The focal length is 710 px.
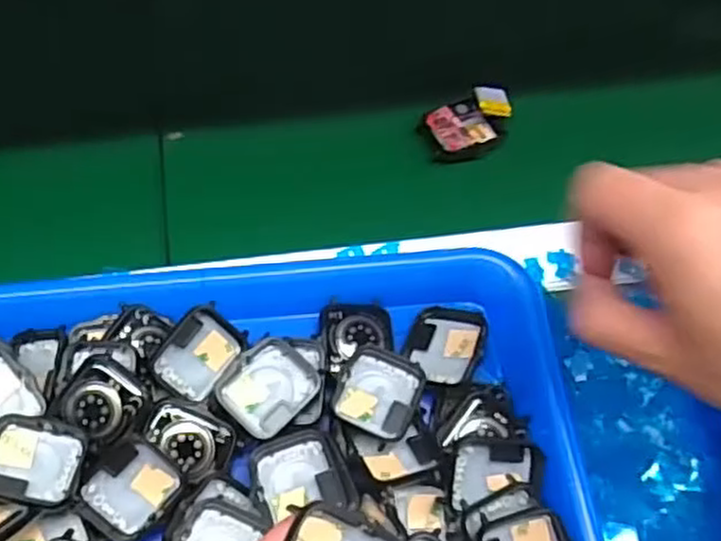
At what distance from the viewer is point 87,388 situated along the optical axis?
30.4 cm

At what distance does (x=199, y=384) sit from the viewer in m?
0.334

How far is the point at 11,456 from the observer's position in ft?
0.950

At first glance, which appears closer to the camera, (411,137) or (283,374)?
(283,374)

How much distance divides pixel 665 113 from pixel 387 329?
0.789 ft

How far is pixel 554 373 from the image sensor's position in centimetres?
34.6

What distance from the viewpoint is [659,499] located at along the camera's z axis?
347 millimetres

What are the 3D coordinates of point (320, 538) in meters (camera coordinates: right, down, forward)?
(-0.014, 0.089, 0.229)

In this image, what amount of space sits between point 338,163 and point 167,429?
8.82 inches

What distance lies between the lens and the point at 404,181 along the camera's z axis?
18.16 inches

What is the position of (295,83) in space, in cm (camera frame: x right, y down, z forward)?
(-5.9, -16.0, 62.8)

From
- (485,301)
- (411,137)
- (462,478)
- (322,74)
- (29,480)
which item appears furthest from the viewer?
(322,74)

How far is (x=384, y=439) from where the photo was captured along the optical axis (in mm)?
323

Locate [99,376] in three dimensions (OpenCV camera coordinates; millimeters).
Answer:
(-117, 48, 306)

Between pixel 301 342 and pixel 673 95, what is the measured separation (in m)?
0.284

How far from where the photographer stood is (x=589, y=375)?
372 mm

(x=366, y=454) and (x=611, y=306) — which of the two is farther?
(x=366, y=454)

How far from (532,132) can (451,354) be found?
0.158 metres

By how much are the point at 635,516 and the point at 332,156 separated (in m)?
0.270

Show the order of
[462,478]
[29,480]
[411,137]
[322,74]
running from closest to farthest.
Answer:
[29,480], [462,478], [411,137], [322,74]

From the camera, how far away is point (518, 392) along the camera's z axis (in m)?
0.353

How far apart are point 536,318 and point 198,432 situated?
0.170m
